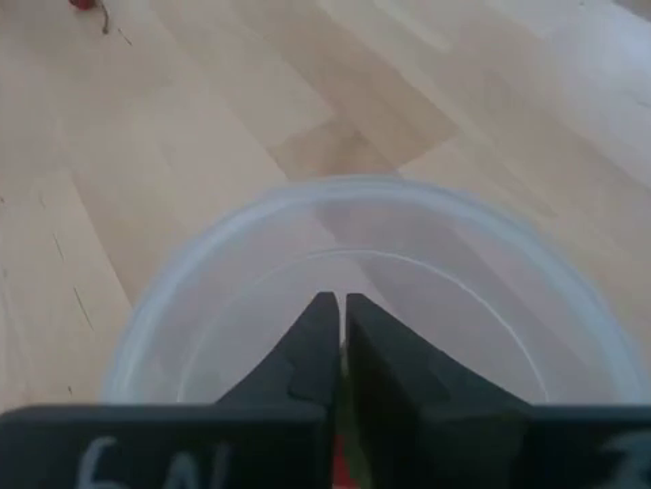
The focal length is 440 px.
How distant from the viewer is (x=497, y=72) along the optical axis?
263mm

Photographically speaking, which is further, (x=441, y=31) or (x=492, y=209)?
(x=441, y=31)

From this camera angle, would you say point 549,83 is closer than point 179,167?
No

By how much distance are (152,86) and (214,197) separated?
98mm

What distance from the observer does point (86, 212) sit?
8.36 inches

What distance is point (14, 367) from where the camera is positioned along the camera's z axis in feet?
0.565

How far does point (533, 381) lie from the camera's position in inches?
6.68

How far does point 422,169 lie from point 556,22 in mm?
157

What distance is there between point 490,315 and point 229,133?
160 millimetres

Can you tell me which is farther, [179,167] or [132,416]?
[179,167]

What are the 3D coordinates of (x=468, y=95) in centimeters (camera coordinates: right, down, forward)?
(8.1, -8.4, 25.3)

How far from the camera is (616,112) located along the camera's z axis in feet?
0.804

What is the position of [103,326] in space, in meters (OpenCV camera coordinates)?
(-0.094, 0.035, 0.182)

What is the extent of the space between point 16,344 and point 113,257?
52mm

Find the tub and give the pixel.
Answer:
(198, 294)

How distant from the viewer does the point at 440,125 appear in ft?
0.792

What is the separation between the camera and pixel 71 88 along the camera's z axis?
0.852 ft

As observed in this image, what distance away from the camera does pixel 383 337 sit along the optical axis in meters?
0.078
